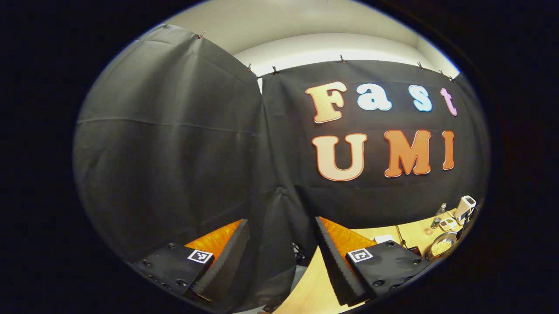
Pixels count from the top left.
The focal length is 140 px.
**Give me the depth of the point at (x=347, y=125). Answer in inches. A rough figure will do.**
30 in

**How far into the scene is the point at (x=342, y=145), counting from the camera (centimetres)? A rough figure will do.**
79 cm

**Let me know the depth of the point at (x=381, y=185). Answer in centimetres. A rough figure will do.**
64 cm

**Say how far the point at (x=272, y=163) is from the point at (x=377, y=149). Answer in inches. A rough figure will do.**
28 in

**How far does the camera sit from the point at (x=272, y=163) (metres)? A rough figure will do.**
1.02 m

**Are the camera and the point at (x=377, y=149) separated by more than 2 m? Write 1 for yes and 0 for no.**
0

